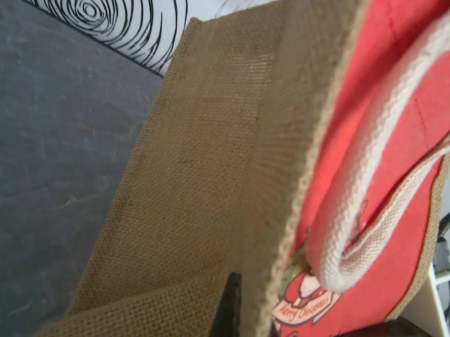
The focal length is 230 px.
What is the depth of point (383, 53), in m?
0.071
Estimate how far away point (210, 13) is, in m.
0.440
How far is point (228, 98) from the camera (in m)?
0.148
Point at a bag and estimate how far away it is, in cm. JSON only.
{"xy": [238, 121], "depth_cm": 14.0}
